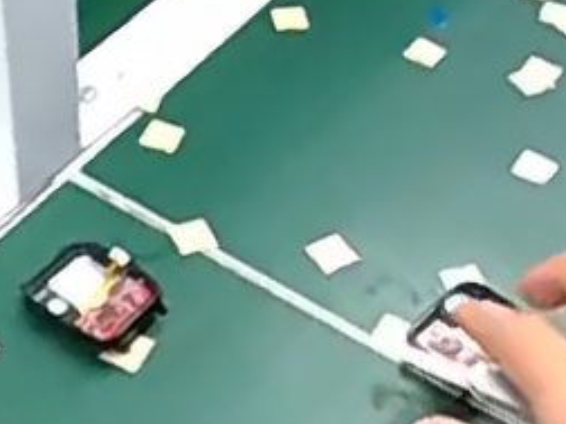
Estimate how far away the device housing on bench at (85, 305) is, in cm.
49.8
